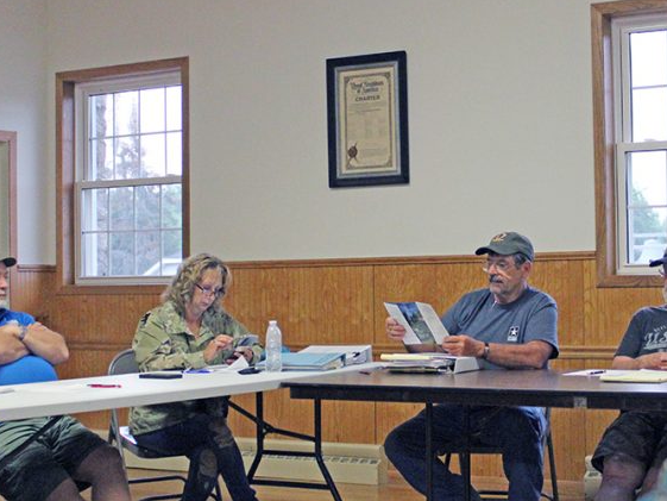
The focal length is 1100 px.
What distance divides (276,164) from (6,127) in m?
1.62

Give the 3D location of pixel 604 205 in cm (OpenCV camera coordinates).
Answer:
(123, -20, 497)

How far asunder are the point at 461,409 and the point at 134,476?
229cm

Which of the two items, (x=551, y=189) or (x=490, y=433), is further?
(x=551, y=189)

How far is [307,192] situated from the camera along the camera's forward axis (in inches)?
222

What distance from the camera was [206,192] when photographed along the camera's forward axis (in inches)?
233

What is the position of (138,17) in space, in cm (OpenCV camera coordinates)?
(-109, -130, 614)

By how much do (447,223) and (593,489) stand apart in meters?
1.42

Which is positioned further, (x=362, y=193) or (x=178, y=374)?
(x=362, y=193)

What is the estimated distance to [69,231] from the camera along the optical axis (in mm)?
6401

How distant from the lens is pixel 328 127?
5.58 m

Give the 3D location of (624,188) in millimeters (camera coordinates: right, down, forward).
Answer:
(1334, -283, 5017)

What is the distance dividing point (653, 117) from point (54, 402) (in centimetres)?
323

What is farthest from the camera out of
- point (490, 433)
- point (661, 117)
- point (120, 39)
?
point (120, 39)

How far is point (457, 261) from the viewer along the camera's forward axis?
5.28 metres

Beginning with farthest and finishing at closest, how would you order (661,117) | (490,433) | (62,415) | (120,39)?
1. (120,39)
2. (661,117)
3. (490,433)
4. (62,415)

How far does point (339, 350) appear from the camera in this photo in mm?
4358

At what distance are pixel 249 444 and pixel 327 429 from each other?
47cm

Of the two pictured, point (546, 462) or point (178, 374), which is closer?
point (178, 374)

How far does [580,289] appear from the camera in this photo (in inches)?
197

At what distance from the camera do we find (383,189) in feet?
17.9

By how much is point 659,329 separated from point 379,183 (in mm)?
1963

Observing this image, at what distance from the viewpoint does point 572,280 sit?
5023 mm
